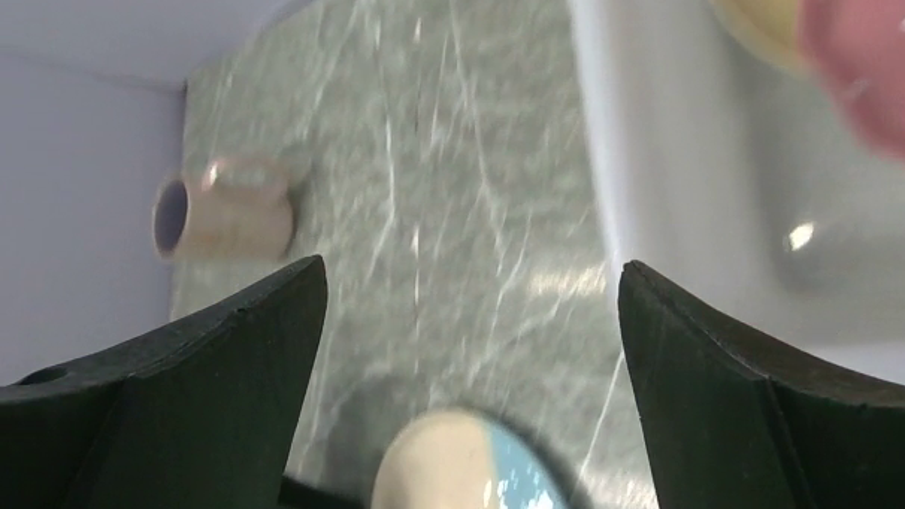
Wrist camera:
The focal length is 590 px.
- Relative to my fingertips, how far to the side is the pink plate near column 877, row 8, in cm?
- Right: 15.6 cm.
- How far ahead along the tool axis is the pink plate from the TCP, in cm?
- About 12.2 cm.
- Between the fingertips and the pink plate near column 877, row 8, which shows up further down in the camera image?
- The fingertips.
